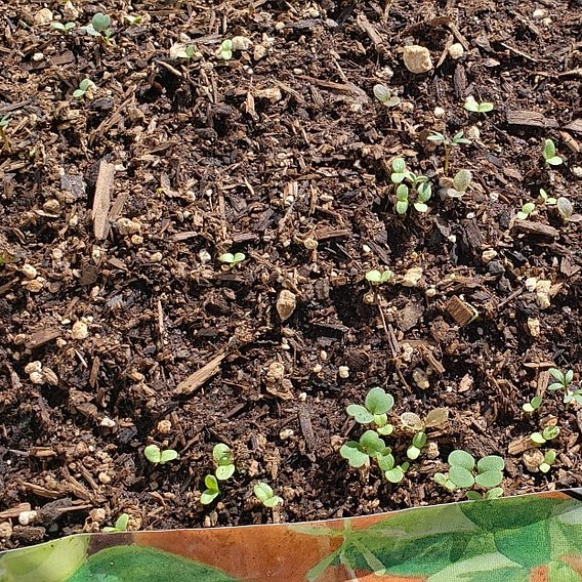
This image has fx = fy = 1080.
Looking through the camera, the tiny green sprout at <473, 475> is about 34.2 centimeters away.
